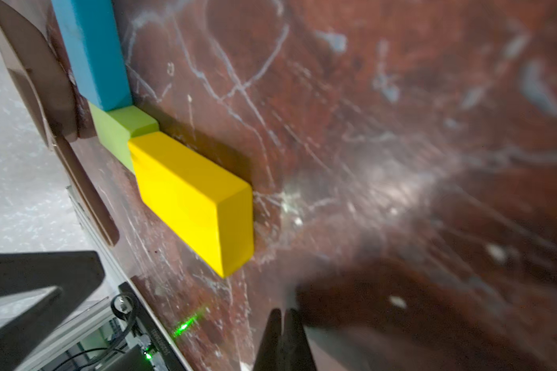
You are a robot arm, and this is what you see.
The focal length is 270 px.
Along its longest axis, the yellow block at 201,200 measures 6 cm.
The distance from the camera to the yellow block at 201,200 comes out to 8 cm.
